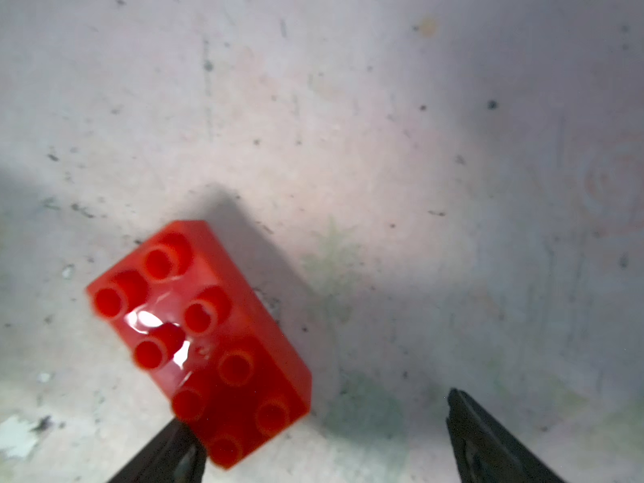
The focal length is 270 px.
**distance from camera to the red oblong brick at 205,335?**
The red oblong brick at 205,335 sits about 7.2 centimeters away.

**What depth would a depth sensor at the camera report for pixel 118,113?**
Looks like 8.9 centimeters.

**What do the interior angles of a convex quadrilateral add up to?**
They add up to 360 degrees.

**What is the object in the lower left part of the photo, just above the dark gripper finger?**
A red toy building brick

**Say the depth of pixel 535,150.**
Pixel 535,150 sits about 9.7 centimeters away.

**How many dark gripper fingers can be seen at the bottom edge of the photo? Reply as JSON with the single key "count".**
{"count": 2}

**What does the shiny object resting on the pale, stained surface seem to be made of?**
It seems to be made of hard, glossy plastic.

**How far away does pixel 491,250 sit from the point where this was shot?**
Its depth is about 9.8 centimeters.

